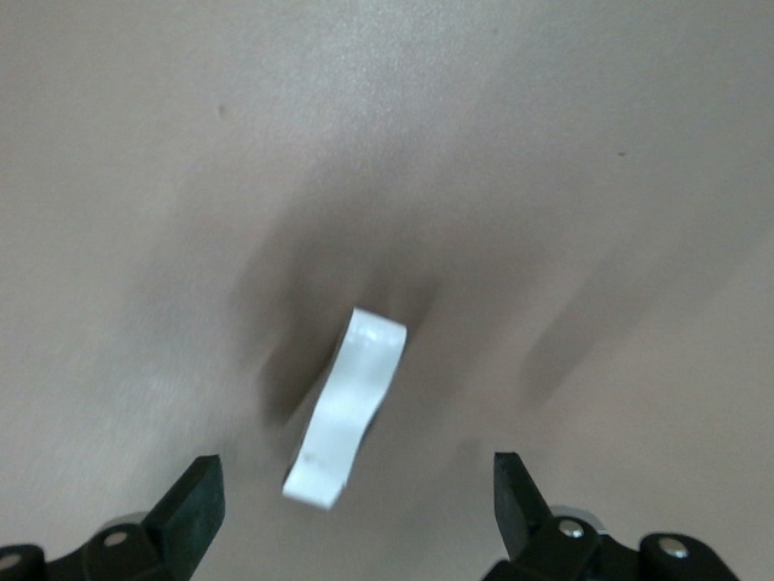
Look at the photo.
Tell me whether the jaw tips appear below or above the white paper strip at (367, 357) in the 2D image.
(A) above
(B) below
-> (B) below
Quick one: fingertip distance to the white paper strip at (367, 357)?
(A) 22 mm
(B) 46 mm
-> (B) 46 mm
